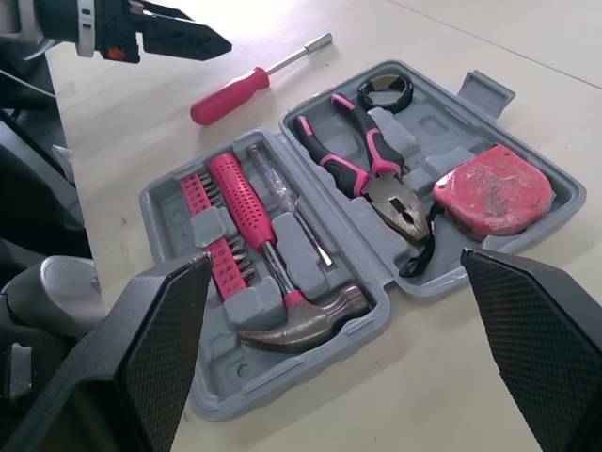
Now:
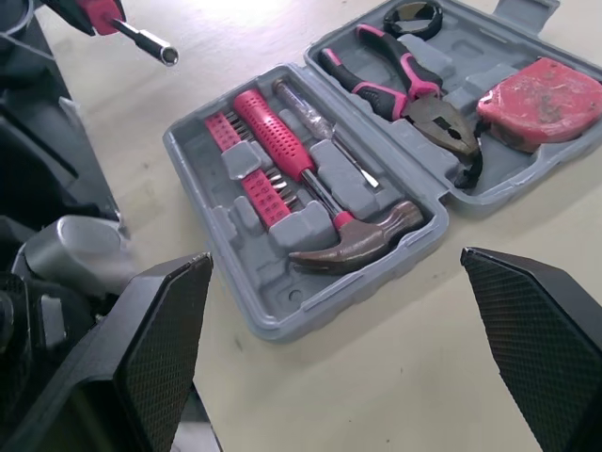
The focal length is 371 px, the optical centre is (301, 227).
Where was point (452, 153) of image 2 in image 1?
[404, 237]
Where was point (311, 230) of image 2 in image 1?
[262, 308]
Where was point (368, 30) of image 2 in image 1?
[340, 102]
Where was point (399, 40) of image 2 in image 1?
[369, 114]
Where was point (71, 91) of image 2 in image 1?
[67, 136]
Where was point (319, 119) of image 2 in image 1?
[284, 190]
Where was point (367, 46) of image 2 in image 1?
[341, 115]
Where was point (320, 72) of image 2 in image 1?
[291, 140]
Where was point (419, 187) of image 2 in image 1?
[366, 273]
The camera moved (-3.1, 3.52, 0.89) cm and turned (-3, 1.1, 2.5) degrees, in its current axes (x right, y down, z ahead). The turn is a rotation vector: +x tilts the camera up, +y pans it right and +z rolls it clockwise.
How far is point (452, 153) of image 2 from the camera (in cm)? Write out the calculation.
Match in image 1: (404, 237)
Lens distortion: small
Without the rotation = (404, 237) rotated by (3, -1.1, -2.5) degrees = (396, 213)
Disparity in y = 213 - 153 = 60 px
Pixels from centre = 213 - 227 = -14 px
Depth = (focal length * move down - pixels from centre * move ahead) / disparity = (371 * 3.52 - (-14) * 0.89) / 60 = (1305.92 - (-12.46)) / 60 = 1318.38 / 60 = 22.0 cm
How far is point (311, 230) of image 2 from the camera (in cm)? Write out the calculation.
Match in image 1: (262, 308)
Lens distortion: small
Without the rotation = (262, 308) rotated by (3, -1.1, -2.5) degrees = (258, 290)
Disparity in y = 290 - 230 = 60 px
Pixels from centre = 290 - 227 = 63 px
Depth = (focal length * move down - pixels from centre * move ahead) / disparity = (371 * 3.52 - 63 * 0.89) / 60 = (1305.92 - 56.07) / 60 = 1249.85 / 60 = 20.8 cm
